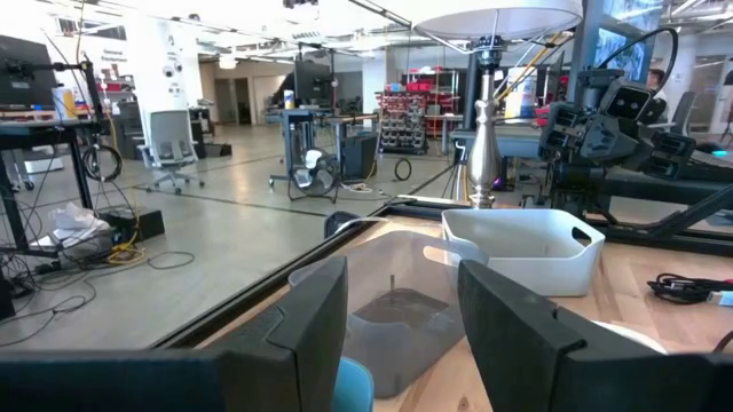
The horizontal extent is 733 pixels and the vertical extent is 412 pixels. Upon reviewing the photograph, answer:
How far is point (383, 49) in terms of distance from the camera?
4.184 meters

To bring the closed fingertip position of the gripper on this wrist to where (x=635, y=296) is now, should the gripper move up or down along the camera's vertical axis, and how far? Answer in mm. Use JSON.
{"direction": "down", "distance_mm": 68}

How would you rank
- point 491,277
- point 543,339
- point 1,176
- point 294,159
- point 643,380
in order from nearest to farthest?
1. point 643,380
2. point 543,339
3. point 491,277
4. point 1,176
5. point 294,159

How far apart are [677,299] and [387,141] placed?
393.1 cm

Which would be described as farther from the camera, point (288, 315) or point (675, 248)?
point (675, 248)

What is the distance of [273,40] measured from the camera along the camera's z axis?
4365mm

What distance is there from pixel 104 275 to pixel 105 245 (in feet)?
1.390

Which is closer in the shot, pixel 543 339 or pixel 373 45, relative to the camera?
pixel 543 339

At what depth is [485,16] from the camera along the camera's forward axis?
51.6 cm

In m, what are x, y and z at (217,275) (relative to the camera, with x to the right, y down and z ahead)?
(-0.909, 0.386, 2.200)

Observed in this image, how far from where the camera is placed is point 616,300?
366 millimetres

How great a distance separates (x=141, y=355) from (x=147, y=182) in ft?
14.894

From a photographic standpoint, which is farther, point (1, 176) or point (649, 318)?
point (1, 176)

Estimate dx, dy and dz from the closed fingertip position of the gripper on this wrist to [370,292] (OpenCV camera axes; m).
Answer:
(-0.009, 0.076, 0.320)

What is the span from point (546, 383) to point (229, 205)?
3.571m

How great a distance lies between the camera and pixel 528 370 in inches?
2.66

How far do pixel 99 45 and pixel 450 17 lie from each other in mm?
4726

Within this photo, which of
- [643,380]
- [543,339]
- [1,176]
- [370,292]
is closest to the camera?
[643,380]

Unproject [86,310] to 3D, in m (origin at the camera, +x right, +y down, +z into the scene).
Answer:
(-1.518, 0.538, 1.965)

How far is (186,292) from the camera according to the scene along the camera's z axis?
203.6 centimetres

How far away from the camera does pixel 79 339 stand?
173.4 centimetres

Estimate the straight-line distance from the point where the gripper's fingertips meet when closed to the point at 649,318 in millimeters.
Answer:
345

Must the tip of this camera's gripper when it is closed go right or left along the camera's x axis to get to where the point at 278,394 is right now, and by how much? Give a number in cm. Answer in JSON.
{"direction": "left", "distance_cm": 2.3}

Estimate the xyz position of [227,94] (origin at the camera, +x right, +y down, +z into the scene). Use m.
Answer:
(-1.847, -1.505, 4.788)

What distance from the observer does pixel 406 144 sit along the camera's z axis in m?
4.172

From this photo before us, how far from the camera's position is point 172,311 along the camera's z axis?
1883 millimetres

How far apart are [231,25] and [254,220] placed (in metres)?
2.609
